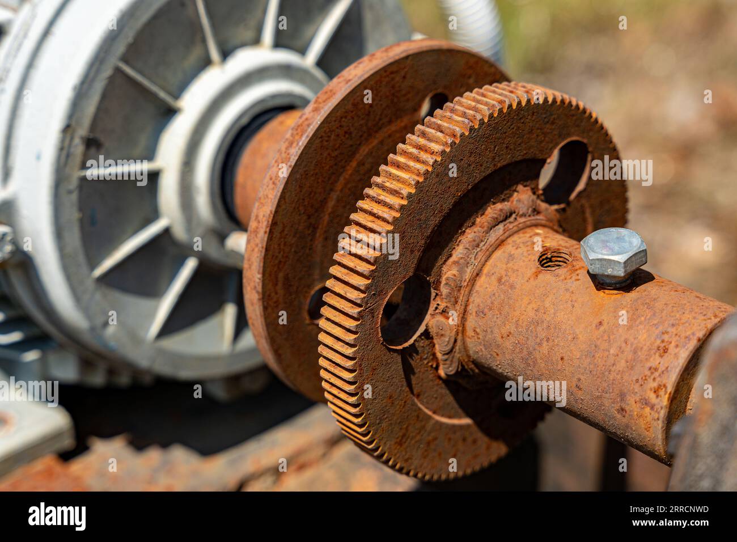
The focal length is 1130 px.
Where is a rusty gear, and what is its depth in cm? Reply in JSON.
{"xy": [428, 236], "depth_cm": 34.1}
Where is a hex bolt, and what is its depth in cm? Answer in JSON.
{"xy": [613, 255], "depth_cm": 32.0}
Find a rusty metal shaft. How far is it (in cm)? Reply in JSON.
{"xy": [589, 335], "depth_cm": 32.4}
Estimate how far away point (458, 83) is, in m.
0.398
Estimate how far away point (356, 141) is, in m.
0.378
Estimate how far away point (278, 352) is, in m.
0.390
